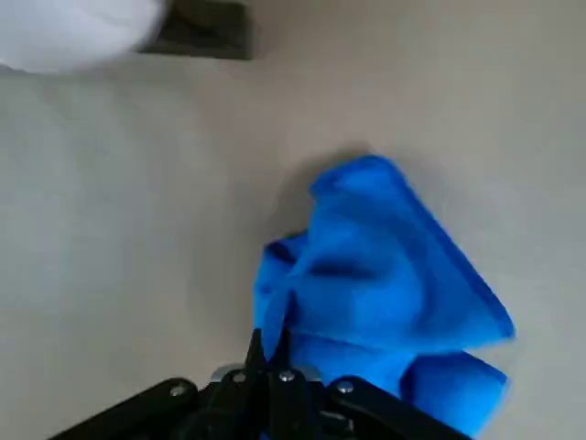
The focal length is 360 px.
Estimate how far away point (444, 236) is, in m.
0.17
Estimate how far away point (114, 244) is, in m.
0.20
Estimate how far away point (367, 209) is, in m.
0.17
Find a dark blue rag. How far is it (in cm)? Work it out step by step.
Pixel: (379, 300)
Opposite edges: (276, 241), (513, 328)
Apparent size = √((513 − 276)² + (328 − 241)²) = 252 px
Actual size ≈ 11.9 cm
Distance = focal length × actual size ÷ apparent size = 360 × 11.9 ÷ 252 = 17.0 cm
